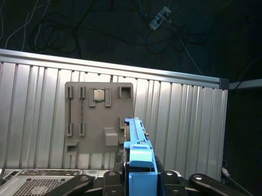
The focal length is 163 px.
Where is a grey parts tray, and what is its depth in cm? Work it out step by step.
Location: (98, 122)
Edges: (98, 152), (99, 82)
Size in pixels = √((99 − 98)² + (152 − 82)²) = 70 px
Physical size ≈ 21.6 cm
Depth = focal length × physical size ÷ size in pixels = 163 × 21.6 ÷ 70 = 50.3 cm
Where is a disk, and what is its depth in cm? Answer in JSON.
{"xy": [136, 139], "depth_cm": 14.7}
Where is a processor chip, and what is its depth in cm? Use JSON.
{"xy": [98, 95], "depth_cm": 48.8}
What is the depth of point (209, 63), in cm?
145.8
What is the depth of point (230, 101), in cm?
148.8
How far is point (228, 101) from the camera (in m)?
1.484
